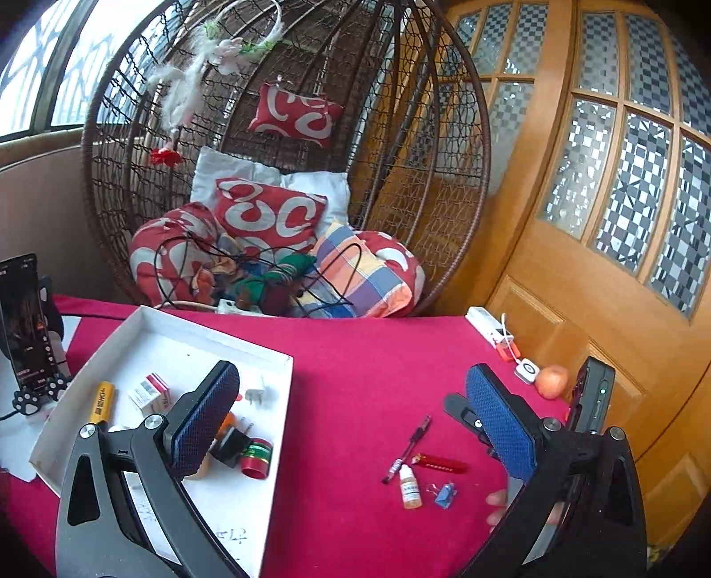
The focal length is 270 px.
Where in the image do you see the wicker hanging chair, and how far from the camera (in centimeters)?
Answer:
x=480, y=148, 65.5cm
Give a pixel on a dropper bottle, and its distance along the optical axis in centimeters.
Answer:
x=409, y=489, 25.8cm
